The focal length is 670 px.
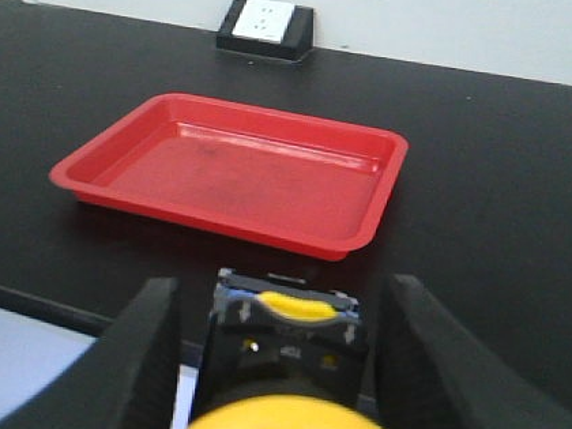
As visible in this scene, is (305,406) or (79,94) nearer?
(305,406)

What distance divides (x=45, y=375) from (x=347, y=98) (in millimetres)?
556

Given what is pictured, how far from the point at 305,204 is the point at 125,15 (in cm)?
73.4

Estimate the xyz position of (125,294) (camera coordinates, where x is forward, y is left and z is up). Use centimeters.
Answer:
(57.5, 13.4, -6.7)

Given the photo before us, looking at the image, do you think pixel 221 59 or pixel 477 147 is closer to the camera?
pixel 477 147

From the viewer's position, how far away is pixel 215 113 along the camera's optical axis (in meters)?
0.848

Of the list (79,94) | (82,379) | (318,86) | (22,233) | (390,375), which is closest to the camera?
(82,379)

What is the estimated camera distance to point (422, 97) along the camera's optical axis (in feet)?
3.226

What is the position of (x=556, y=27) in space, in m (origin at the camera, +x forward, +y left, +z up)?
(1.025, -0.414, 0.286)

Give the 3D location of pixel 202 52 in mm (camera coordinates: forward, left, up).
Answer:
(1108, 140, 270)

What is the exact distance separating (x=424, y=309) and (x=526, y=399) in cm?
2.7

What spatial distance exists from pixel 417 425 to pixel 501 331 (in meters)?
0.500

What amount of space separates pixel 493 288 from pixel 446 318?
0.532 metres

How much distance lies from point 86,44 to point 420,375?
111.6 cm

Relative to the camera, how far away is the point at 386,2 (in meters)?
1.088

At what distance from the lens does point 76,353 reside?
58.2 centimetres

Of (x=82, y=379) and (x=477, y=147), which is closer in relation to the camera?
(x=82, y=379)

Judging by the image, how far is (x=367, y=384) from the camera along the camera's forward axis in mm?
457

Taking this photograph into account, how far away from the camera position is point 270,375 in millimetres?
110

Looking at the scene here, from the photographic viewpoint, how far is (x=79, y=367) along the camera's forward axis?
0.088 metres

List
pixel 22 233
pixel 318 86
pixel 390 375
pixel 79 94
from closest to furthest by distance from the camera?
pixel 390 375 < pixel 22 233 < pixel 79 94 < pixel 318 86

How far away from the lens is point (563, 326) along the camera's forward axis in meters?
0.575

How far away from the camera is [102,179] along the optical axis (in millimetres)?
730
